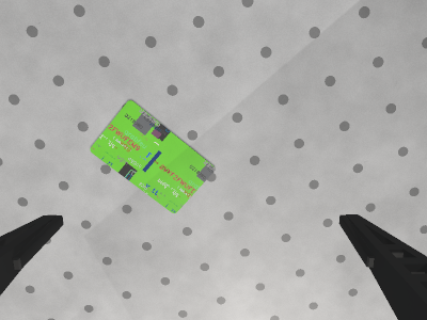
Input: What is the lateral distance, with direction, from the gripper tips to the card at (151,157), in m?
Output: Something like 0.051 metres left.
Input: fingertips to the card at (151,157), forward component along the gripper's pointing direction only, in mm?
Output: 147 millimetres from the fingertips.
